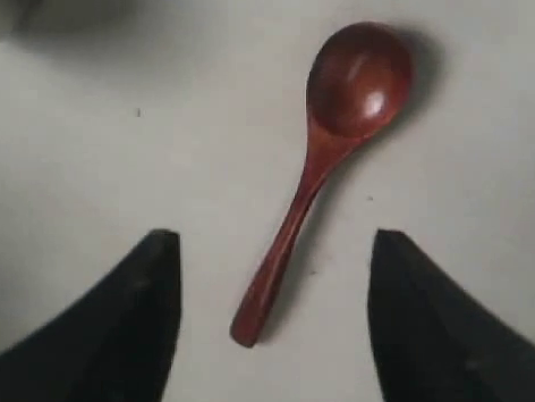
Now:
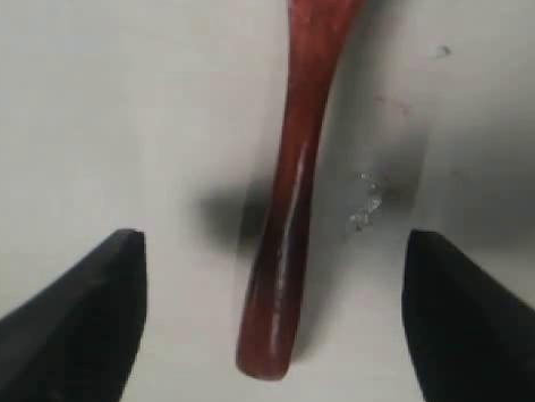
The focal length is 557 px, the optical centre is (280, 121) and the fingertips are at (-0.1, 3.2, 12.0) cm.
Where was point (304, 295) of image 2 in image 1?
[277, 302]
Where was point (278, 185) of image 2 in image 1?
[279, 235]
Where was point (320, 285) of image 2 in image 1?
[286, 299]
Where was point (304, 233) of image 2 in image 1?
[285, 264]
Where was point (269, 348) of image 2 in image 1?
[252, 320]
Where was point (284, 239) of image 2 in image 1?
[275, 262]
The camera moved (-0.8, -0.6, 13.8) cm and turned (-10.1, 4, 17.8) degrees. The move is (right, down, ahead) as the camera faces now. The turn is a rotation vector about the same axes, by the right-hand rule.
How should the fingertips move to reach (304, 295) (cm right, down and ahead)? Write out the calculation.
Match in image 1: (277, 302)
Lens distortion: small
With the camera's turn undone = (277, 302) rotated by (10.1, -4, -17.8) degrees = (278, 198)
Disparity in y = 198 - 295 = -97 px
Pixels from centre = 198 - 121 = 77 px
Depth = (focal length * move down - pixels from centre * move ahead) / disparity = (557 * (-0.6) - 77 * 13.8) / (-97) = (-334.2 - 1062.6) / (-97) = -1396.8 / (-97) = 14.4 cm
Right of the camera = (x - centre x) * depth / focal length = (304 - 280) * 14.4 / 557 = 0.6 cm
Down from the camera = (y - centre y) * depth / focal length = (295 - 121) * 14.4 / 557 = 4.5 cm
Offset = (right, down, depth) - fingertips = (0.6, 4.5, 14.4) - (-0.1, 3.2, 12.0) = (0.7, 1.3, 2.4) cm
If I closed now, would that point be between the fingertips? no
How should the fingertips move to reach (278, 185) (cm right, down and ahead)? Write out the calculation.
Match in image 1: (279, 235)
Lens distortion: small
With the camera's turn undone = (279, 235) rotated by (10.1, -4, -17.8) degrees = (260, 138)
Disparity in y = 138 - 185 = -47 px
Pixels from centre = 138 - 121 = 17 px
Depth = (focal length * move down - pixels from centre * move ahead) / disparity = (557 * (-0.6) - 17 * 13.8) / (-47) = (-334.2 - 234.6) / (-47) = -568.8 / (-47) = 12.1 cm
Right of the camera = (x - centre x) * depth / focal length = (278 - 280) * 12.1 / 557 = 0.0 cm
Down from the camera = (y - centre y) * depth / focal length = (185 - 121) * 12.1 / 557 = 1.4 cm
Offset = (right, down, depth) - fingertips = (0.0, 1.4, 12.1) - (-0.1, 3.2, 12.0) = (0.1, -1.8, 0.1) cm
If I closed now, would that point be between the fingertips? maybe
